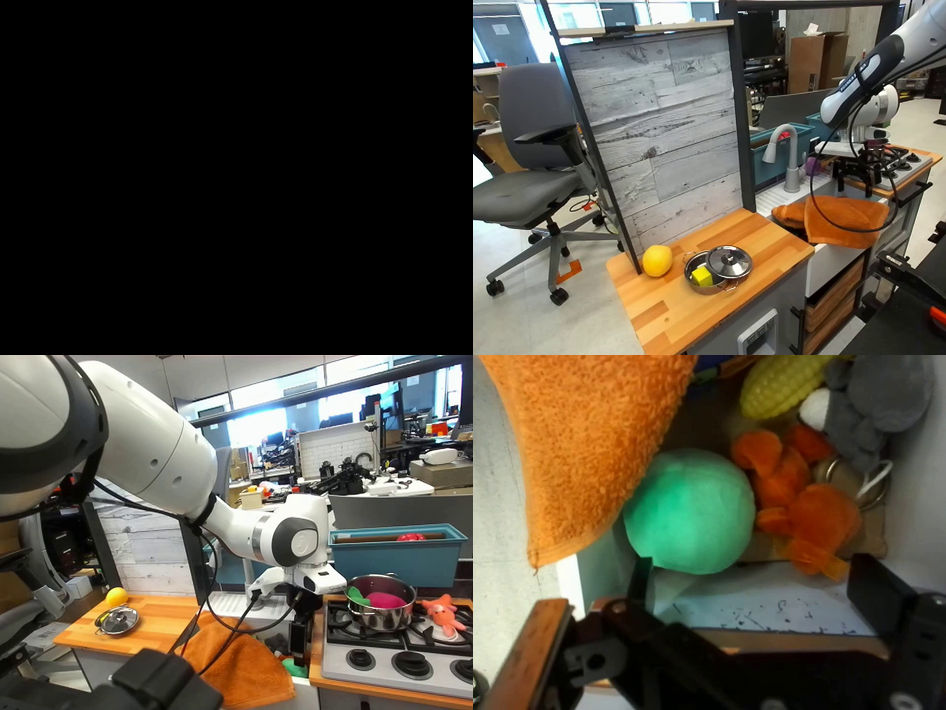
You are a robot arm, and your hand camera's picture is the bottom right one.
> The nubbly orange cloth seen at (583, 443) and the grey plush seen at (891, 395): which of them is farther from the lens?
The grey plush.
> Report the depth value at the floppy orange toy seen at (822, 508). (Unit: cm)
About 17.3cm.
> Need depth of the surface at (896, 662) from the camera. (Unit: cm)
About 8.1cm.
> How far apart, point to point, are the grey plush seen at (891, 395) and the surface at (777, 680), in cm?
About 13.2cm.
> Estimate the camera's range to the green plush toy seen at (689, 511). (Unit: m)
About 0.165m.
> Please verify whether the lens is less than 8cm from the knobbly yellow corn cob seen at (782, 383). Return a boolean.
False
